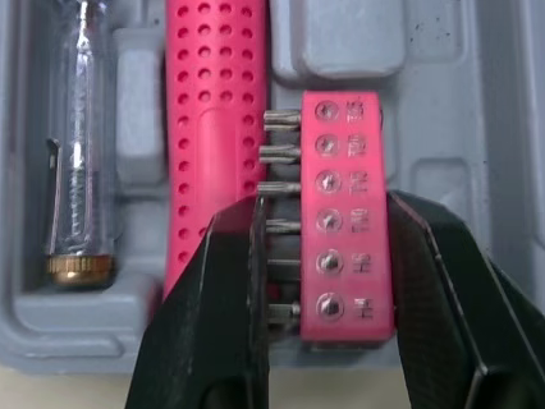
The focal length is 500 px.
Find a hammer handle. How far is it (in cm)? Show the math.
Pixel: (213, 78)
Edges: (166, 89), (266, 89)
Span in the image = 266 − 166 = 100 px
Physical span ≈ 2.0 cm
Distance from the camera = focal length × physical span / span in the image = 500 × 2.0 / 100 = 10.0 cm
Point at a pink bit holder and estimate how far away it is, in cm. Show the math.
Pixel: (342, 219)
Edges: (347, 92), (347, 343)
Span in the image = 343 − 92 = 251 px
Physical span ≈ 4.8 cm
Distance from the camera = focal length × physical span / span in the image = 500 × 4.8 / 251 = 9.6 cm
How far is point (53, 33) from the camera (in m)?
0.11
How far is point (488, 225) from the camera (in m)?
0.11
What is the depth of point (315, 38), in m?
0.10
